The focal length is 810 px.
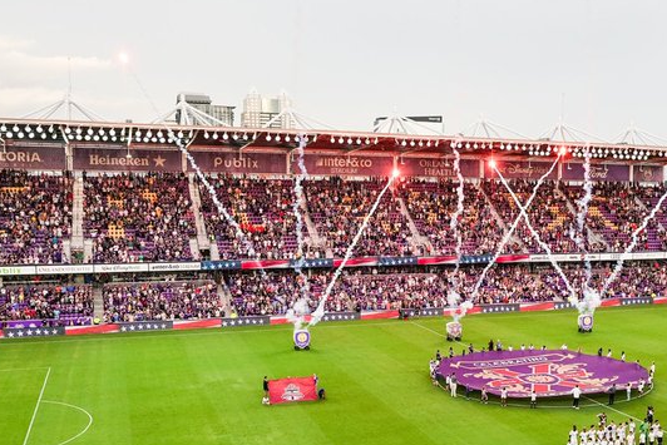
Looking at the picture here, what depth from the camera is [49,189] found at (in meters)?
61.3

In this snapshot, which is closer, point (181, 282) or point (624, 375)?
point (624, 375)

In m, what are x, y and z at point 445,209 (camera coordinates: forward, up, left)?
(65.78, 1.02, -9.15)

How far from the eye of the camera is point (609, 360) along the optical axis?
3660cm

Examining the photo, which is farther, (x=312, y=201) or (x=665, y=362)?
(x=312, y=201)

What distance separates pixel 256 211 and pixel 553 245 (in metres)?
23.2

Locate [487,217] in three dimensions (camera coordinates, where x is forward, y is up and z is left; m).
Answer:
(65.73, 0.45, -12.58)

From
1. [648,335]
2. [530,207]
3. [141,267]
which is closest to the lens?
[648,335]

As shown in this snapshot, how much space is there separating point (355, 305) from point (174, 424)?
85.7 feet

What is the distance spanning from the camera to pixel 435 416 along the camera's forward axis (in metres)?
29.2

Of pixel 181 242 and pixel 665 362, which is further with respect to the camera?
pixel 181 242

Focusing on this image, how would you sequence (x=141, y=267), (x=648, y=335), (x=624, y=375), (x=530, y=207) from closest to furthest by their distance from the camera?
1. (x=624, y=375)
2. (x=648, y=335)
3. (x=141, y=267)
4. (x=530, y=207)

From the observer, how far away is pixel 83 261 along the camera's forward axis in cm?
5563

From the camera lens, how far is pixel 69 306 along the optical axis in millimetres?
52210

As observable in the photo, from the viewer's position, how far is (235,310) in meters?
53.5

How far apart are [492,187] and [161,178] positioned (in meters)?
26.6

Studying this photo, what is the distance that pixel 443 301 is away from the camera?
5622 cm

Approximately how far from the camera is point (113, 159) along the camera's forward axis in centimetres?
6462

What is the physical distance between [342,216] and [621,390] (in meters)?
34.4

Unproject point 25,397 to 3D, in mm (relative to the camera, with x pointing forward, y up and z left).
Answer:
(34245, -6982, 11768)

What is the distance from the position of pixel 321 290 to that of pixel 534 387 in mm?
26966

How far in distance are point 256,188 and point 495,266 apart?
19.1m

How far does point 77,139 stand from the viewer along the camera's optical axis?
63228 millimetres
